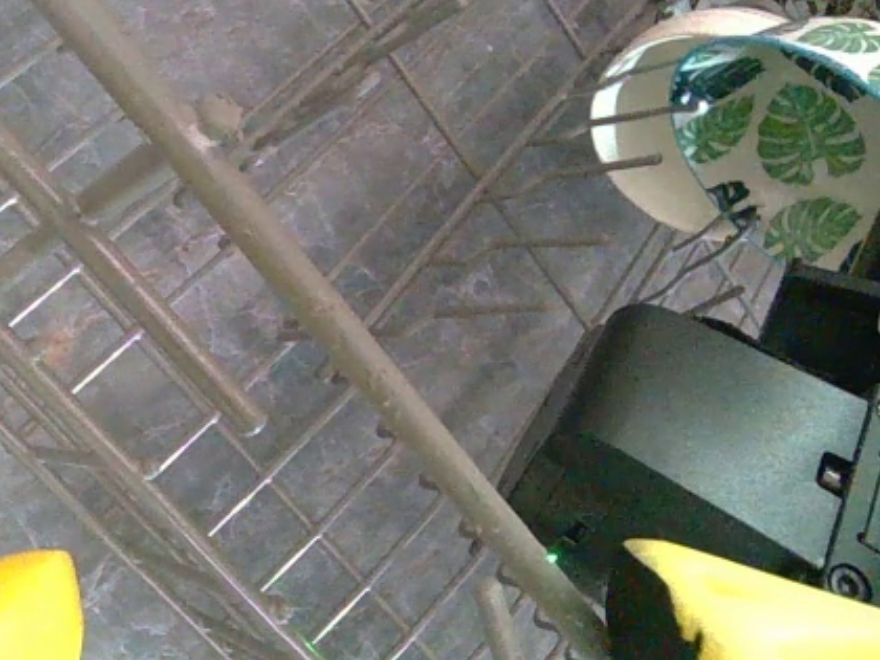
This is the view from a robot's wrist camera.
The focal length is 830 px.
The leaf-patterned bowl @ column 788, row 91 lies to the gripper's right.
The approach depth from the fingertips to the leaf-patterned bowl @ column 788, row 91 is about 25.0 cm.
